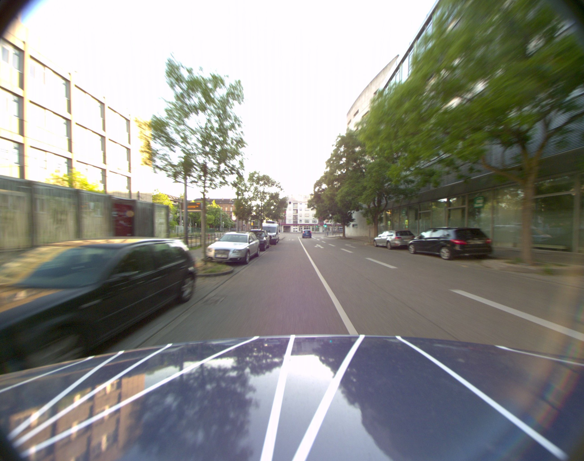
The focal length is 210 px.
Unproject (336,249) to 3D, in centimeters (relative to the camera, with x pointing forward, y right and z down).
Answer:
(1720, 361, 141)

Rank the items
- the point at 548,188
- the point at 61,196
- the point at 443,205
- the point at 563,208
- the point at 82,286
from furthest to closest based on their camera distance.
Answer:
the point at 443,205, the point at 563,208, the point at 548,188, the point at 61,196, the point at 82,286

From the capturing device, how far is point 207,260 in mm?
8663

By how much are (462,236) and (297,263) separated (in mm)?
7535

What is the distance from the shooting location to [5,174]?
63.0 ft

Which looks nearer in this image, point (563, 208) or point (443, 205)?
point (563, 208)

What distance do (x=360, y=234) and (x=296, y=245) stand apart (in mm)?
17621

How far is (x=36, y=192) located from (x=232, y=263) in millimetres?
5978

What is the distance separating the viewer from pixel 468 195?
14.1 m

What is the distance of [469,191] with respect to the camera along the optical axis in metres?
13.5

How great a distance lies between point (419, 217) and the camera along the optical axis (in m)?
19.6

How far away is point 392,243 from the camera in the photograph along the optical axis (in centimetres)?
1482

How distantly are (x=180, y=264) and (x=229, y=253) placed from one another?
4435mm

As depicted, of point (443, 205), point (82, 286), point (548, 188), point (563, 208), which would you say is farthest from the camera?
point (443, 205)

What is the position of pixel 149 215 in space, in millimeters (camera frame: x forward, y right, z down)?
(10360, -7269, -883)

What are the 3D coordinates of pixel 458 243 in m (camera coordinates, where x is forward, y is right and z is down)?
(9.05, 7.30, 0.46)

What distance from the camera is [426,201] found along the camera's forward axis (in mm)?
18347

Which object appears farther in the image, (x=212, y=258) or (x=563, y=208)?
(x=563, y=208)

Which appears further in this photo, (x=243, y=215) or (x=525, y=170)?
(x=243, y=215)

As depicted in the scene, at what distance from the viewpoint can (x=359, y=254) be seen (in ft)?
44.7

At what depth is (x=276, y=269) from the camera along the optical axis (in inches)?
350

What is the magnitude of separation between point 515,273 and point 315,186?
26474 mm

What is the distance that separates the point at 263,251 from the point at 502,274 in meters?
12.8
